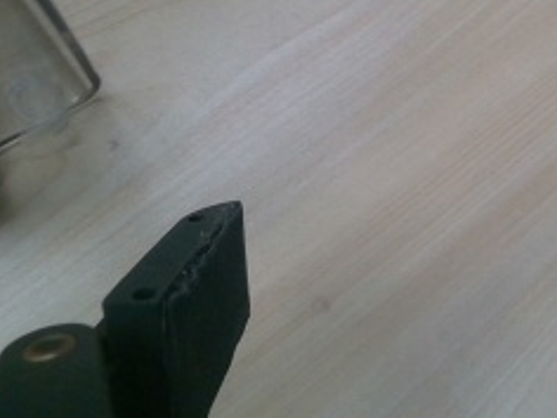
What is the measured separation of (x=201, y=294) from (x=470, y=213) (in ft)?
0.420

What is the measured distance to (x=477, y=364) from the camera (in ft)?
0.561

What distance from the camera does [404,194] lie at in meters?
0.178

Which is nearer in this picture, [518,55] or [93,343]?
[93,343]

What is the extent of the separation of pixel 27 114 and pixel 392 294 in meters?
0.130

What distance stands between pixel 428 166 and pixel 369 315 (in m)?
0.057

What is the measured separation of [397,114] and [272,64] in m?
0.048

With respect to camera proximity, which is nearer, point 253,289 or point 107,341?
point 107,341

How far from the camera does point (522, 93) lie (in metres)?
0.188

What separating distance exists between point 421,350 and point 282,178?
76 mm

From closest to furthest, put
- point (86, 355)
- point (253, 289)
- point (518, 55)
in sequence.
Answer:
1. point (86, 355)
2. point (253, 289)
3. point (518, 55)

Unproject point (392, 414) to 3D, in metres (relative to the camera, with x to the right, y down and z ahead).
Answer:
(0.038, 0.068, 0.167)

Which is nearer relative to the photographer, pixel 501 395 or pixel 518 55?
pixel 501 395

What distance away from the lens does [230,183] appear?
174mm

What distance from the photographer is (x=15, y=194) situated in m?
0.169

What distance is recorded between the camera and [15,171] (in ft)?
0.557

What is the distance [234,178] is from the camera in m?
0.175

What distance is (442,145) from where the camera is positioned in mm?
182

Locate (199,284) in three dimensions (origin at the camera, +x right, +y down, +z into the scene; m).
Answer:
(-0.011, 0.011, 0.080)

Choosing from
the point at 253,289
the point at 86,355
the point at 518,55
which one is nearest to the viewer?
the point at 86,355

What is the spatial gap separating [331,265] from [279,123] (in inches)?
2.04

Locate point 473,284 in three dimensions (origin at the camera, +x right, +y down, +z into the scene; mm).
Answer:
(70, 27, 175)

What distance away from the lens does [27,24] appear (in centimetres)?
17.7
